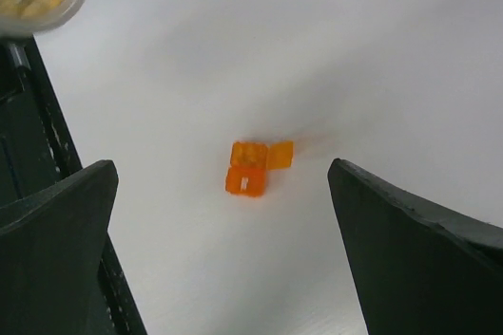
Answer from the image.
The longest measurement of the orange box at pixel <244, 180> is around 4.2cm.
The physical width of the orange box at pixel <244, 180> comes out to 2.8cm.
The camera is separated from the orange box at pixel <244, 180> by 39.3cm.
